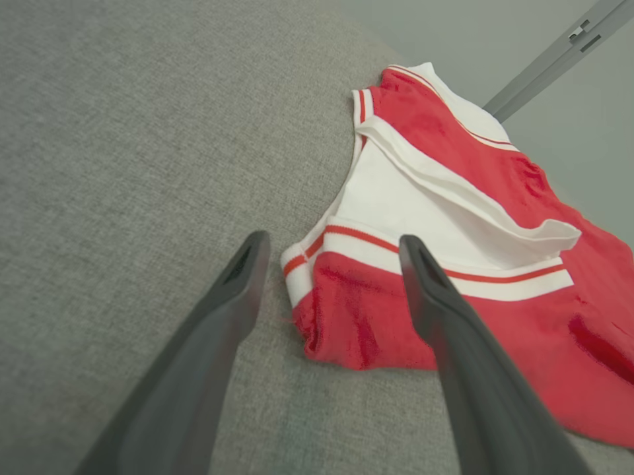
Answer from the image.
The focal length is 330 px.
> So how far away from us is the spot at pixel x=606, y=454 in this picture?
The camera is 168 millimetres from the spot at pixel x=606, y=454.
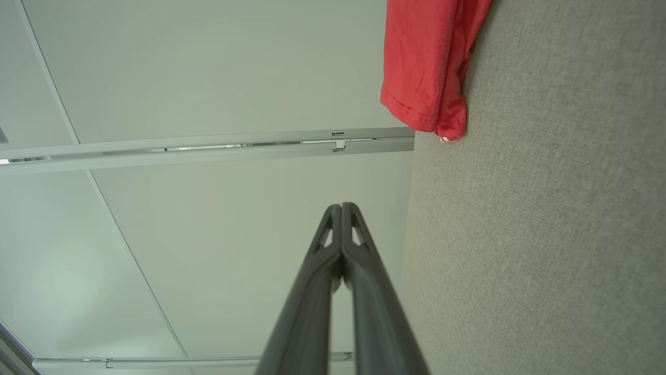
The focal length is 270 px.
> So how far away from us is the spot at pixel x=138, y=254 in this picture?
The camera is 786 millimetres from the spot at pixel x=138, y=254.
